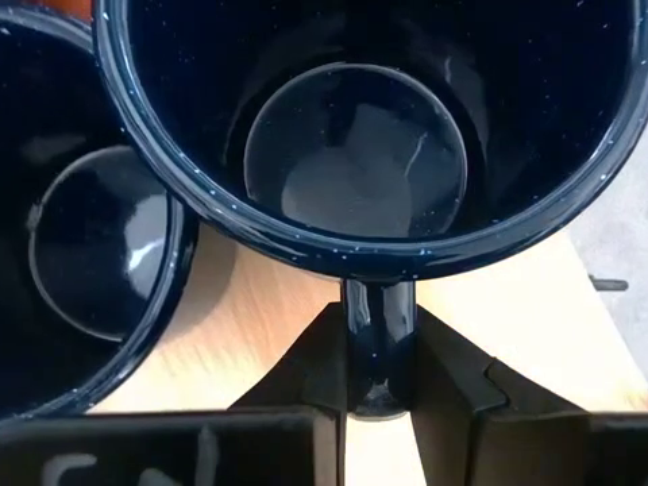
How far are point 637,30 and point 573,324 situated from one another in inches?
5.53

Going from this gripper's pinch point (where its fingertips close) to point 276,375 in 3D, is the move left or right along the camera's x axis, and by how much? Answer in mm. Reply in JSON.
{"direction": "left", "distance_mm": 23}

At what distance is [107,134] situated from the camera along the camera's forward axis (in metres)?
0.18

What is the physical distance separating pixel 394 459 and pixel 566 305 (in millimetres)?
100

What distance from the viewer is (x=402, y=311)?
9.0 centimetres

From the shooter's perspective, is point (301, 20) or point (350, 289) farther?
point (301, 20)

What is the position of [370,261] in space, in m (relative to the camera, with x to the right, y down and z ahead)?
(0.008, 0.003, 0.070)

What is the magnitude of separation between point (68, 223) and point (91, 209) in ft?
0.03

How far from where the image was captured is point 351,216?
13.5cm

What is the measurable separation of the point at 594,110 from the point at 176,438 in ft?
0.31

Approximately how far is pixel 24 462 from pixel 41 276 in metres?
0.17

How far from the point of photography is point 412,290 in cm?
9.1

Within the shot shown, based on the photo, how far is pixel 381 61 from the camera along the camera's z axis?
0.14m

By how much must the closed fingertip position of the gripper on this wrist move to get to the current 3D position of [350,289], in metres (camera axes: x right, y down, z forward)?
(-0.010, -0.010, -0.018)

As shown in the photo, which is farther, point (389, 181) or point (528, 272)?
point (528, 272)

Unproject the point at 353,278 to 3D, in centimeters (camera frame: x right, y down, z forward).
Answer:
(0.5, 0.6, 7.2)

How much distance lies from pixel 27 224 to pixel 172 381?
84mm

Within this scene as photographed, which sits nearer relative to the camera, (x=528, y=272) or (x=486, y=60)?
(x=486, y=60)

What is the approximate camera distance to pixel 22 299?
0.533ft

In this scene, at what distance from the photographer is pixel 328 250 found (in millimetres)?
70

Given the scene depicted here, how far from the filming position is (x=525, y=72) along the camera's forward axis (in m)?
0.11

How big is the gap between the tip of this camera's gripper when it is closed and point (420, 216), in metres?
0.04

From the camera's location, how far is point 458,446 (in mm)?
71

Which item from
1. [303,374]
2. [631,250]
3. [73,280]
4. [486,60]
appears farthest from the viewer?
[631,250]

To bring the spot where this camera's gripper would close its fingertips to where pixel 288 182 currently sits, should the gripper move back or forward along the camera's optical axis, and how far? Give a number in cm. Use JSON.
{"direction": "forward", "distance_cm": 3.0}

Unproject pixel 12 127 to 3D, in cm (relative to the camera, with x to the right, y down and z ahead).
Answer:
(-10.2, -3.8, 14.8)

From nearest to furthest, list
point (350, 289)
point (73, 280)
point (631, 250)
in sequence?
point (350, 289) < point (73, 280) < point (631, 250)
